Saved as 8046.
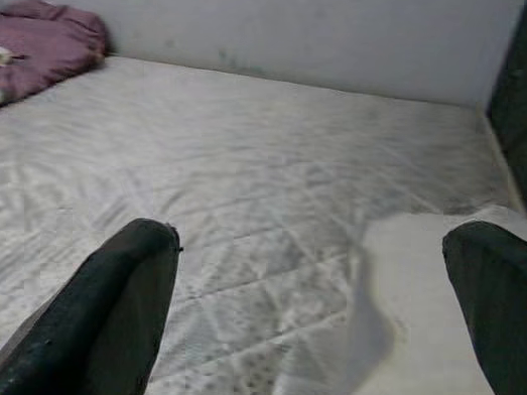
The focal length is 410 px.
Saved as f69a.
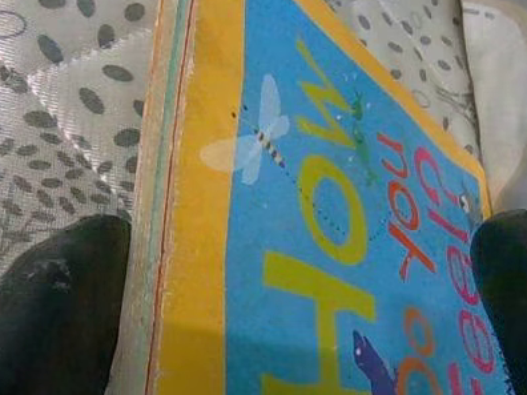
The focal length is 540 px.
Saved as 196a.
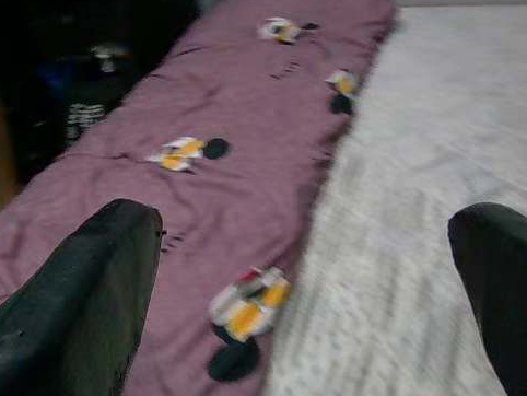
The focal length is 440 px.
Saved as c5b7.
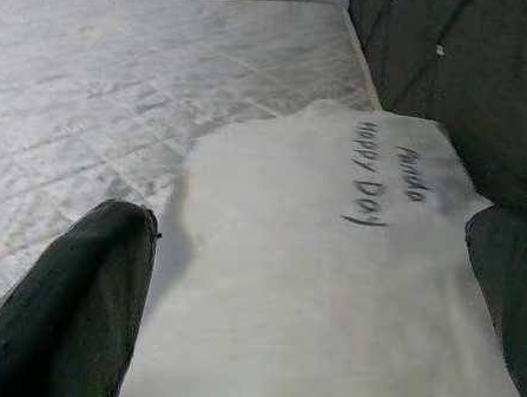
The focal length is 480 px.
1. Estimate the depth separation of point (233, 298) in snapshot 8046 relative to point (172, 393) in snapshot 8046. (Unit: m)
0.116
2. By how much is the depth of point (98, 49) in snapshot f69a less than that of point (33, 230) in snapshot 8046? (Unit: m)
0.525
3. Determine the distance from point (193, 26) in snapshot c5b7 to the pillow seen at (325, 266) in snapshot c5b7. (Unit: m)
0.896
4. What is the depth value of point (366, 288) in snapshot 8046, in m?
0.449
